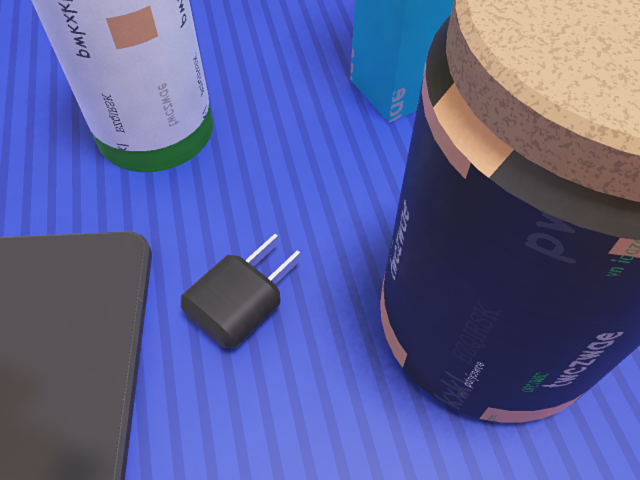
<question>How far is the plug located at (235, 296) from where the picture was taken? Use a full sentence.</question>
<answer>The range from the camera to the plug located at (235, 296) is 22.4 cm.</answer>
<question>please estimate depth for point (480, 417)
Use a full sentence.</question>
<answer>In this image, the depth of point (480, 417) is roughly 20.7 cm.</answer>
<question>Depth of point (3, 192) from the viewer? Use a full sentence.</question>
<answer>The depth of point (3, 192) is 27.1 cm.</answer>
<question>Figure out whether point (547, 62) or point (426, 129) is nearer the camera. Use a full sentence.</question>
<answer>Out of point (426, 129) and point (547, 62), closest to the camera is point (547, 62).</answer>
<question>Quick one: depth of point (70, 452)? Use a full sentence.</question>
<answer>From where the picture was taken, point (70, 452) is about 19.9 cm away.</answer>
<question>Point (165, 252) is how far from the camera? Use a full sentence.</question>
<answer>The scene depth at point (165, 252) is 25.3 cm.</answer>
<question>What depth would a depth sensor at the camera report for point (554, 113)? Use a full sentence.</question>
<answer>Looking through the camera, point (554, 113) is about 10.3 cm away.</answer>
